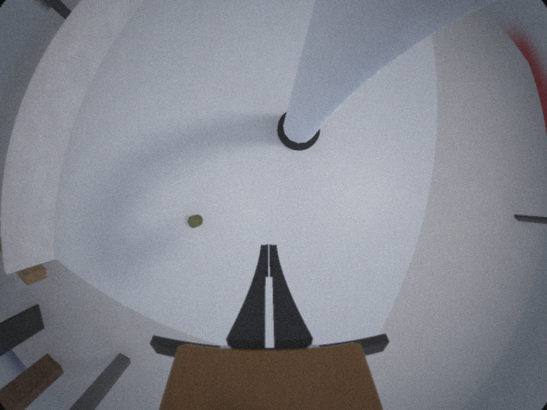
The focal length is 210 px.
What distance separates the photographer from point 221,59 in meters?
0.417

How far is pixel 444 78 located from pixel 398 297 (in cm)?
170.0

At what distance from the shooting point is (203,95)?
1.375 feet

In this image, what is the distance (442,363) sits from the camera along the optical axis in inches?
45.15

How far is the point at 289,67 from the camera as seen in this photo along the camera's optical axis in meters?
0.423

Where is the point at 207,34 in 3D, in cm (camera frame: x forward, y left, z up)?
(41.2, 17.7, 45.6)

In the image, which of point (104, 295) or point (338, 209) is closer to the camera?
point (338, 209)

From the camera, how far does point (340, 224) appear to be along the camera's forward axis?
1.441ft

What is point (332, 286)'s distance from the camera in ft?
1.456

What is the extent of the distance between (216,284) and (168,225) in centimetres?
16.8

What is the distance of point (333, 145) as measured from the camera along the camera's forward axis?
43.3cm

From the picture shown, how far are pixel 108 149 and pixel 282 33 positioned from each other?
541 mm

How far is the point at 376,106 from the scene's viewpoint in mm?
434

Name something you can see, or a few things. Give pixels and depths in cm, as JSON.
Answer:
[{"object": "cylinder", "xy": [195, 220], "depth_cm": 40.1}]

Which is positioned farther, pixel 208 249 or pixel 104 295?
pixel 104 295

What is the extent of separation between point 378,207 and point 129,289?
2.146 feet

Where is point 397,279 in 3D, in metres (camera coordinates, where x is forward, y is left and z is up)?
(0.450, -0.319, -0.192)
